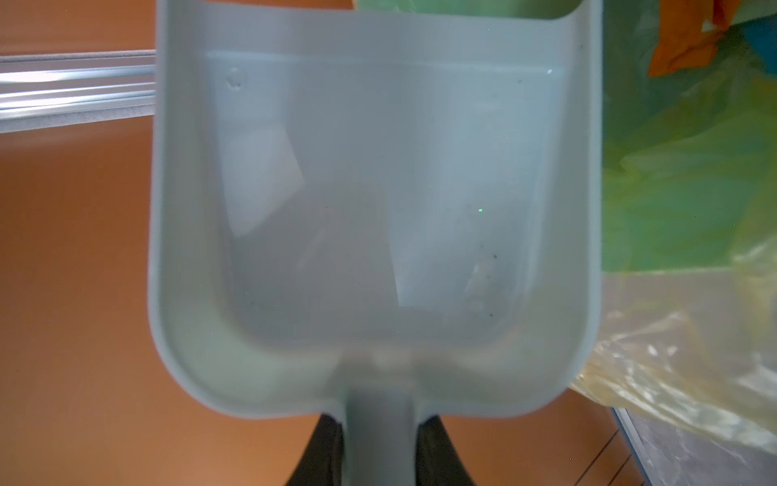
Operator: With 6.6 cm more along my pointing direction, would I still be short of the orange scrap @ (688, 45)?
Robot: Yes.
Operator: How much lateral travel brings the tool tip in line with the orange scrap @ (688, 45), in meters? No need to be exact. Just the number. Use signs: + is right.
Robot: 0.22
